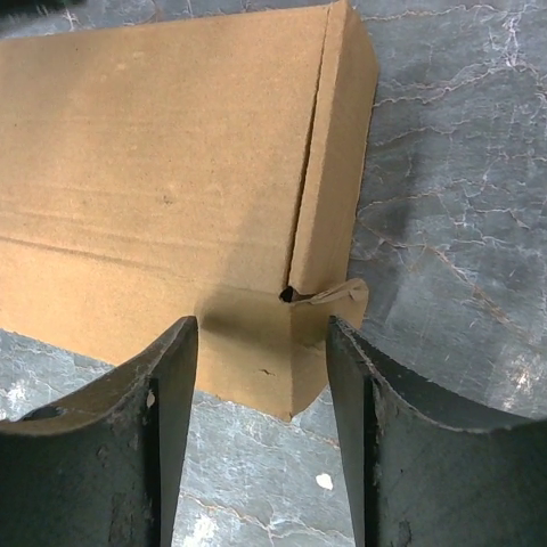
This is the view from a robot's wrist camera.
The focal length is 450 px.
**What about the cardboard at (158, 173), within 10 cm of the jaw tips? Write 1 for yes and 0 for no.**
1

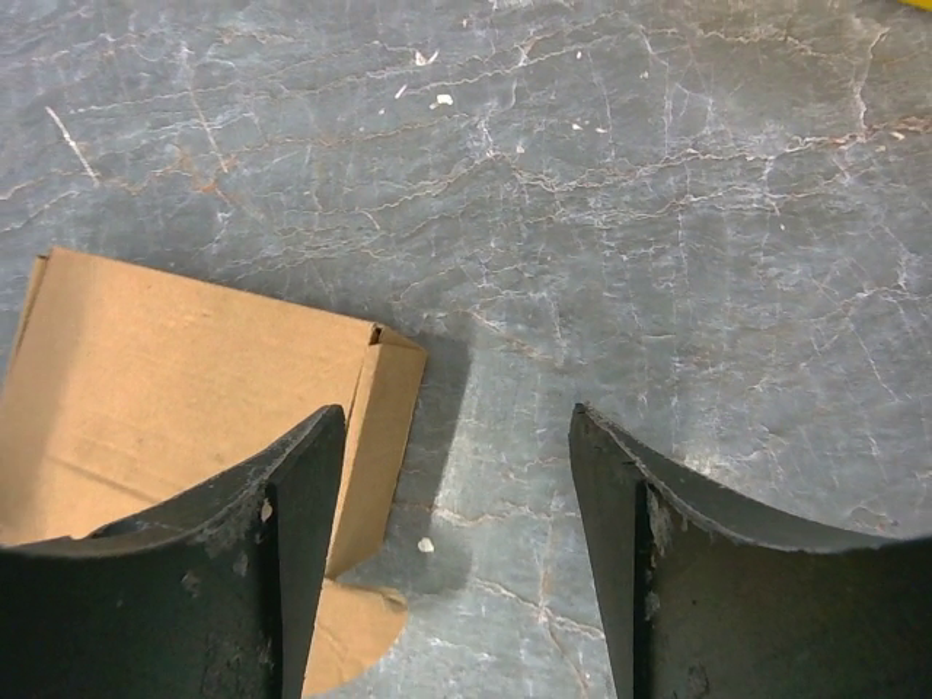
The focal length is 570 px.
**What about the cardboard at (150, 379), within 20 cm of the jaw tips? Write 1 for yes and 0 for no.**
1

